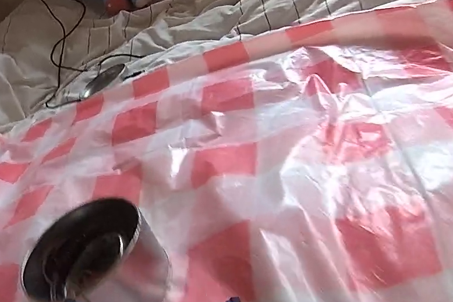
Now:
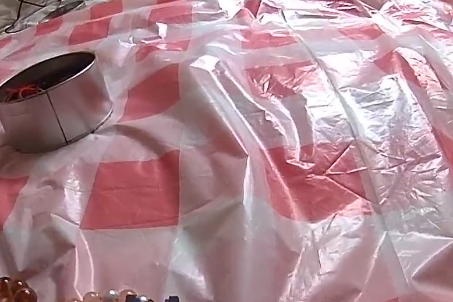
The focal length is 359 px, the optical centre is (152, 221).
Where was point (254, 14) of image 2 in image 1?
[329, 87]
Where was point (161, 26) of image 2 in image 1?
[218, 116]
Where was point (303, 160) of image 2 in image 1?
out of view
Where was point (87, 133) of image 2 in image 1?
out of view
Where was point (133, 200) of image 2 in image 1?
out of view
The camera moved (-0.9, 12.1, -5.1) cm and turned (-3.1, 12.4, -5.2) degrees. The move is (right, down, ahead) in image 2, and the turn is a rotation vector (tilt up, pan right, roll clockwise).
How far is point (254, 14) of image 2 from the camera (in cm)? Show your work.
Match in image 1: (329, 87)
Lens distortion: too large to triangulate
Depth ≈ 37.3 cm
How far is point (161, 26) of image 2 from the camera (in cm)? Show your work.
Match in image 1: (218, 116)
Lens distortion: too large to triangulate
Depth ≈ 39.4 cm
